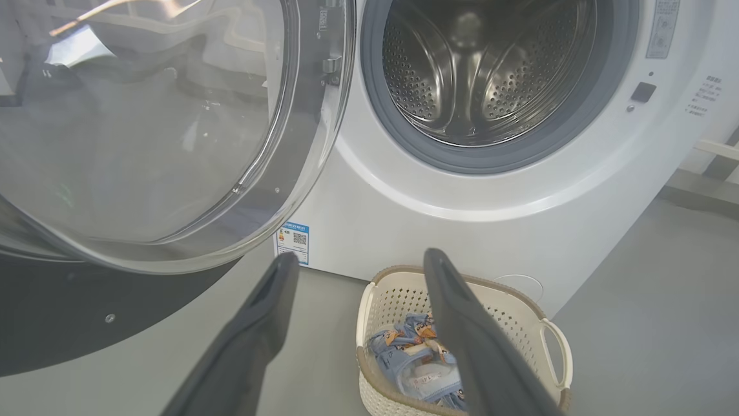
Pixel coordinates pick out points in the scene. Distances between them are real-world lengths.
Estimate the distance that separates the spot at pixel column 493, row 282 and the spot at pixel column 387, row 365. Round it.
21 centimeters.
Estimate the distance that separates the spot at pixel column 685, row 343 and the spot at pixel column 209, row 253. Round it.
91 centimeters.
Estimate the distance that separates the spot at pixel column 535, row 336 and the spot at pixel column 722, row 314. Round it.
64 centimeters.
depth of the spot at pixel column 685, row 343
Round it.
64 centimeters.
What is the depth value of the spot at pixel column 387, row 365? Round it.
47 centimeters.
